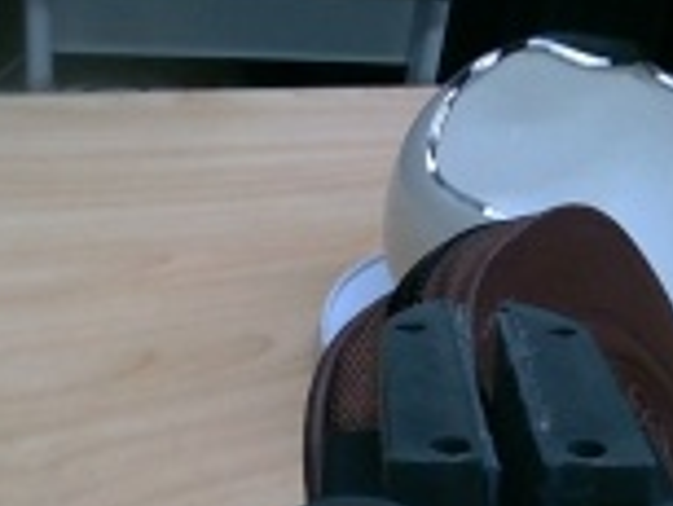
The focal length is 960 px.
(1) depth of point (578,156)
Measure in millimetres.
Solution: The camera is 338 mm from point (578,156).
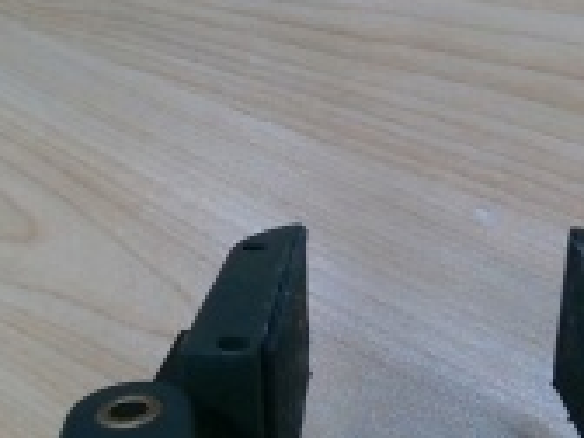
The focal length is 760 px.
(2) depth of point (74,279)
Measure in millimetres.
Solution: The camera is 145 mm from point (74,279).
